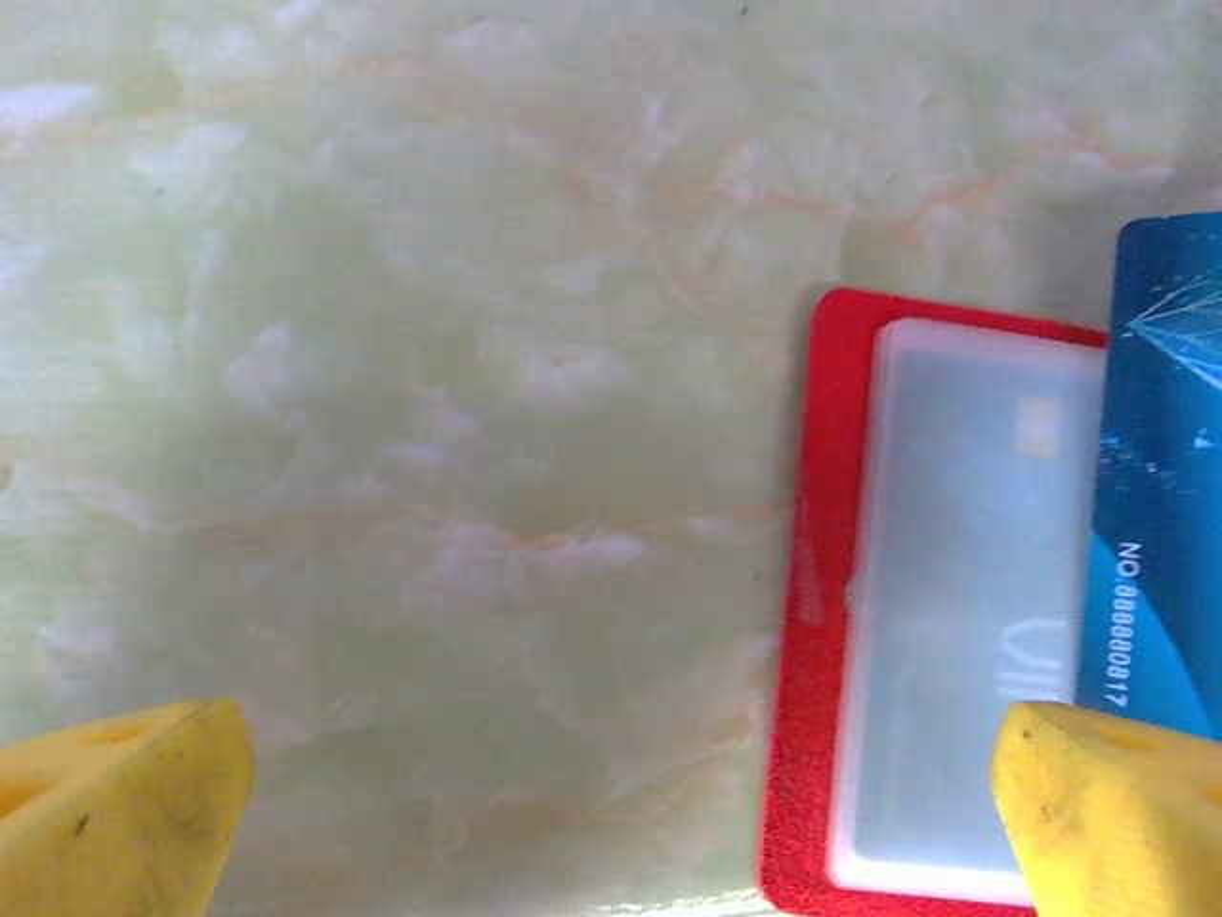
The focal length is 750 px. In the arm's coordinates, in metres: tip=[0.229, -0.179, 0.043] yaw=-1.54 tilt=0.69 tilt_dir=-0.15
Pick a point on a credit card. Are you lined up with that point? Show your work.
Credit card: at (1152, 625)
Where the gripper would land if lowered straight down: (593, 667)
Offset right in the image ≈ 0.090 m
Offset up in the image ≈ 0.008 m
Image right, in the arm's axes = (cos(yaw), sin(yaw)) = (cos(-1.54), sin(-1.54)) = (0.031, -1.000)
Image up, in the arm's axes = (-sin(yaw), cos(yaw)) = (1.000, 0.031)
Move = offset right * image right + offset up * image up = 0.090 * (0.031, -1.000) + 0.008 * (1.000, 0.031) = (0.011, -0.090) m
Target = tip + move = (0.229, -0.179) + (0.011, -0.090) = (0.240, -0.269) m
Distance to move = sqrt(0.011^2 + (-0.090)^2) = 0.091 m
Lined up (within 0.02 m)? 0.091 >= 0.02, so no
